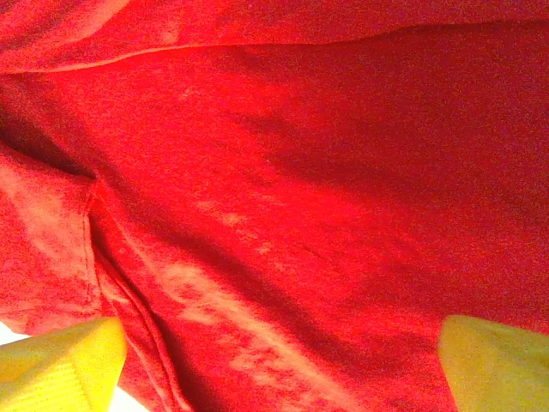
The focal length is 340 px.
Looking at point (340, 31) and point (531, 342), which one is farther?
point (340, 31)

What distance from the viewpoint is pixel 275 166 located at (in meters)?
0.156

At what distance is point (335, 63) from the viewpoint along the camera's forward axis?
0.472 ft

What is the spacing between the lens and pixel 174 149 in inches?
6.60

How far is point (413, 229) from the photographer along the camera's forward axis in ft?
0.469

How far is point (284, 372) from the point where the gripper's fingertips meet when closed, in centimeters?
8.7

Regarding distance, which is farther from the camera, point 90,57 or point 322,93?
point 90,57

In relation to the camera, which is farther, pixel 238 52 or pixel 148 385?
pixel 148 385

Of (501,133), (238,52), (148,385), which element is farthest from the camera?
(148,385)

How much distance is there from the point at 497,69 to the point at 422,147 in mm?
39

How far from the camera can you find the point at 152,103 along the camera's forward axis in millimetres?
168

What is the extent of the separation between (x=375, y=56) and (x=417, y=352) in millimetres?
129

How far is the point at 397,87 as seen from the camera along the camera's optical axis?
139 millimetres

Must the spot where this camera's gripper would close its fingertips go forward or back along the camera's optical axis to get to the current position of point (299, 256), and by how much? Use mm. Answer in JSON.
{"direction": "forward", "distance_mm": 65}

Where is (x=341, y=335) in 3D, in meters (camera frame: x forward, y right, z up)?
(0.156, 0.031, -0.059)

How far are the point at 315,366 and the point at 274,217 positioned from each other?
0.074 metres

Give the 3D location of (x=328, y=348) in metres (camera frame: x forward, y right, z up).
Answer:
(0.158, 0.025, -0.066)

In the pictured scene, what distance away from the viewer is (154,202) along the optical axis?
174mm

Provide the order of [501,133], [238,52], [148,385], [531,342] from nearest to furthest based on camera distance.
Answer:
[531,342], [501,133], [238,52], [148,385]

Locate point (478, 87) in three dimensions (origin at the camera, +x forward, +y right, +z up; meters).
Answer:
(0.131, 0.080, 0.048)

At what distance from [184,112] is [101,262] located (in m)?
0.094

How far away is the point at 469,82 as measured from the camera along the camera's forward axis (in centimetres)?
13.2

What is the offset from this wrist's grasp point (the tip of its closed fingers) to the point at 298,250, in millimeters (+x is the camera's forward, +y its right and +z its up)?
(64, 9, 16)

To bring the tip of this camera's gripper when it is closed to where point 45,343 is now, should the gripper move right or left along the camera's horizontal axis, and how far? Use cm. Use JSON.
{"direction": "left", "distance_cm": 5.4}

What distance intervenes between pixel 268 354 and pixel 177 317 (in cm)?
5.2

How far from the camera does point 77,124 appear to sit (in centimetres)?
18.2

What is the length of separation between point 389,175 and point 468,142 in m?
0.033
